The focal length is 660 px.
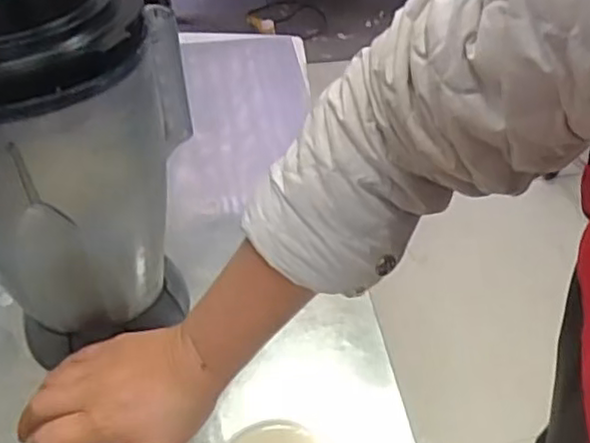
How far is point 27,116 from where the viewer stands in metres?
0.455

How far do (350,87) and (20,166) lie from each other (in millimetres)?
240

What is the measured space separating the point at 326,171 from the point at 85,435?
0.238 metres

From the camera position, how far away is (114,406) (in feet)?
1.532

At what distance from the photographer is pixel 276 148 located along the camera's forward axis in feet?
3.479

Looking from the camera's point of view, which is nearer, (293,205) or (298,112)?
(293,205)

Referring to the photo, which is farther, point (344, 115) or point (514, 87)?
point (344, 115)

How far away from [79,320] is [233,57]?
615 millimetres

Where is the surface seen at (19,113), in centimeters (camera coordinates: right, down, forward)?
(-17.1, -7.0, 45.2)

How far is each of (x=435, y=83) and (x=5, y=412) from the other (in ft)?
1.809

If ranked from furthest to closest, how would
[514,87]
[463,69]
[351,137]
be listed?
[351,137] → [463,69] → [514,87]

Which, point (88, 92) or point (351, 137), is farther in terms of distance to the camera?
point (88, 92)

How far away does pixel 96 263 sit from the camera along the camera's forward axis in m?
0.570

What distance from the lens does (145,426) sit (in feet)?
1.518

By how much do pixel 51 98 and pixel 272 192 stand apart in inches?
6.32

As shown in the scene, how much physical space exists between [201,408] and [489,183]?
260 mm

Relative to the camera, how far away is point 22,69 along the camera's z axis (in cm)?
44.0

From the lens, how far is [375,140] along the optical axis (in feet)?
1.201

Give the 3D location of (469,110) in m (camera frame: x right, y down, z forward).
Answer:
(0.078, -0.050, 0.286)

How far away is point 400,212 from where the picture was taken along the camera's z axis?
0.395 m

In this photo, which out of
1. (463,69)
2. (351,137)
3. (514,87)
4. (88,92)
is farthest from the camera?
(88,92)

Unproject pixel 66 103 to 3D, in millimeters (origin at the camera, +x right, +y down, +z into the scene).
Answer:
(-146, -79, 462)

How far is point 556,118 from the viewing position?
0.845 ft
